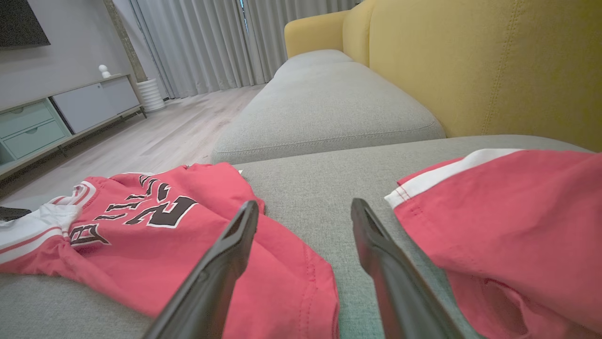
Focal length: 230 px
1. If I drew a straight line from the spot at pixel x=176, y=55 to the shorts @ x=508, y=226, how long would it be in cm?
408.7
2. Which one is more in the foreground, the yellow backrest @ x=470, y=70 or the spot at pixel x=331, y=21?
yellow backrest @ x=470, y=70
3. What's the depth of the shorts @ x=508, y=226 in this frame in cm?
13.2
